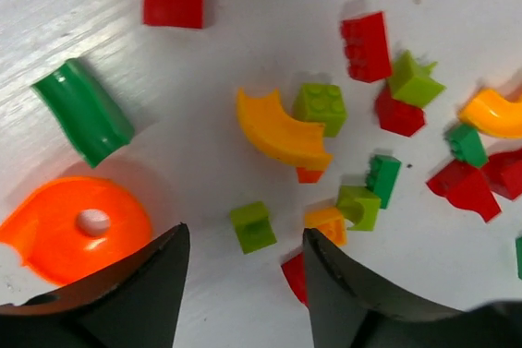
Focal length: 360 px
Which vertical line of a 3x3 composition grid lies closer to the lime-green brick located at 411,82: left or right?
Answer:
right
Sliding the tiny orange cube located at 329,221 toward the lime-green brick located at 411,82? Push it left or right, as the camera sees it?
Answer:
right
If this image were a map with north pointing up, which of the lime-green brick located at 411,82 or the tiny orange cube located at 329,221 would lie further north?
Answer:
the lime-green brick
